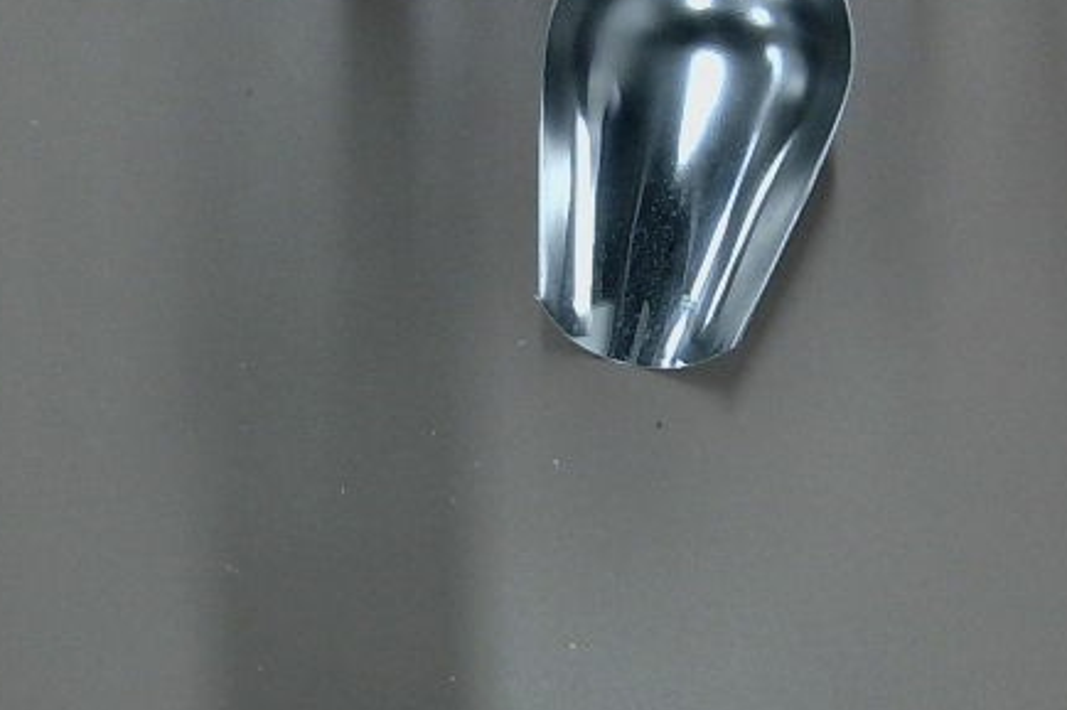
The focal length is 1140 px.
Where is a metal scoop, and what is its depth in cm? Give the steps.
Pixel: (696, 74)
Endpoints: (547, 74), (844, 97)
Size in pixels = √((844 − 547)² + (97 − 74)²) = 298 px
Physical size ≈ 9.5 cm
Depth = focal length × physical size / size in pixels = 1140 × 9.5 / 298 = 36.3 cm
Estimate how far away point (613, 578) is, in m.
0.392
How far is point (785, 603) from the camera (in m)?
0.389
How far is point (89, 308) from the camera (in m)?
0.403
